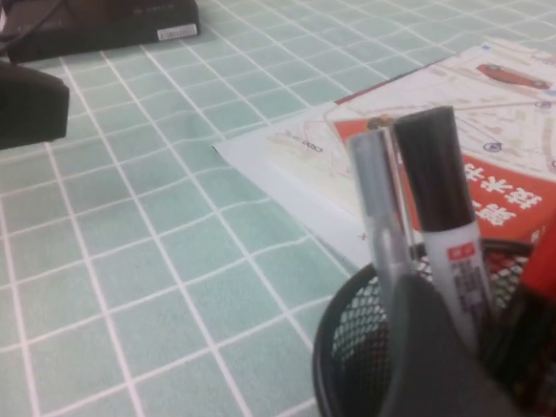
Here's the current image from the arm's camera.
Guess how far the surface at (x=123, y=301) is from the lens.
[A] 0.306 m
[B] 0.204 m
[A] 0.306 m

Guess how far the surface at (x=113, y=31) is from the lens.
[A] 1.283 m
[B] 0.290 m
[C] 0.610 m
[C] 0.610 m

Guess how far the surface at (x=28, y=333) is from the lens.
[A] 0.291 m
[B] 0.546 m
[C] 1.916 m
[D] 1.023 m
[A] 0.291 m

Guess how far the surface at (x=278, y=248) is from the lens.
[A] 0.154 m
[B] 0.071 m
[C] 0.711 m
[D] 0.331 m
[D] 0.331 m

Guess how far the surface at (x=242, y=301) is from the lens.
[A] 1.468 m
[B] 0.508 m
[C] 0.299 m
[D] 0.864 m
[C] 0.299 m

